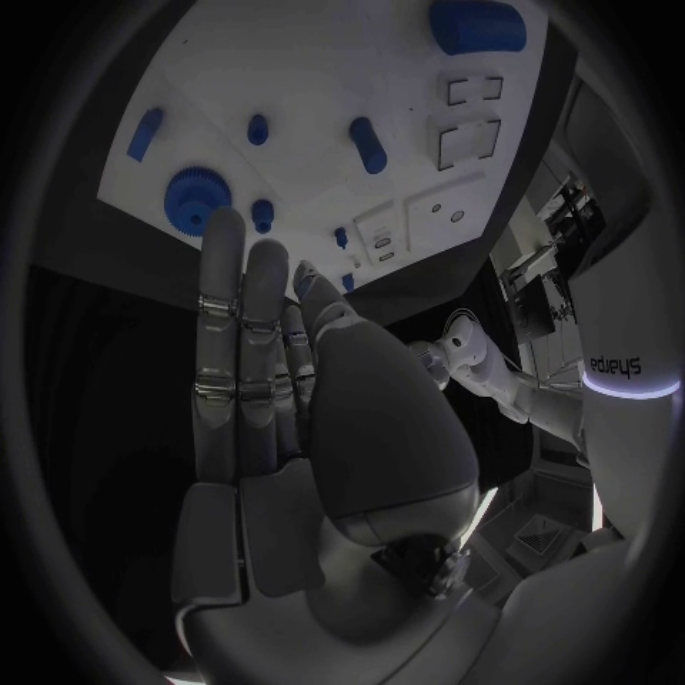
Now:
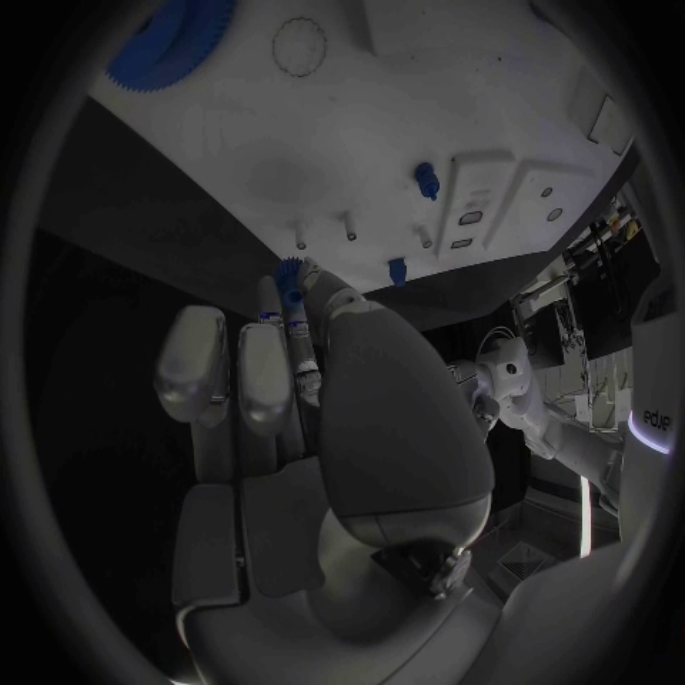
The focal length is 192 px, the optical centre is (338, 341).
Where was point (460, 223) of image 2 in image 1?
[376, 247]
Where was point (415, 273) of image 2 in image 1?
[362, 281]
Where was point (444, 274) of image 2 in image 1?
[391, 275]
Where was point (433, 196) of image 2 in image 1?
[343, 246]
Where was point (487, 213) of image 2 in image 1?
[393, 236]
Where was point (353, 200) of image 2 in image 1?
[305, 255]
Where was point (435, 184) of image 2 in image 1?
[344, 239]
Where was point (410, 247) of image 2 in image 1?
[352, 267]
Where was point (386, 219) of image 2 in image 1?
[328, 258]
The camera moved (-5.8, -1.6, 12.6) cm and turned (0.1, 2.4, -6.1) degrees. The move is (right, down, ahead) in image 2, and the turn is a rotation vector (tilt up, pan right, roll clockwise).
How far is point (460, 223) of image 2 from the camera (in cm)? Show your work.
Same point in image 1: (376, 247)
Lens distortion: too large to triangulate
Depth by eye ~ 14.6 cm
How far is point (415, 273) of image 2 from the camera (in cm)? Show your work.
Same point in image 1: (362, 281)
Lens distortion: too large to triangulate
Depth by eye ~ 24.7 cm
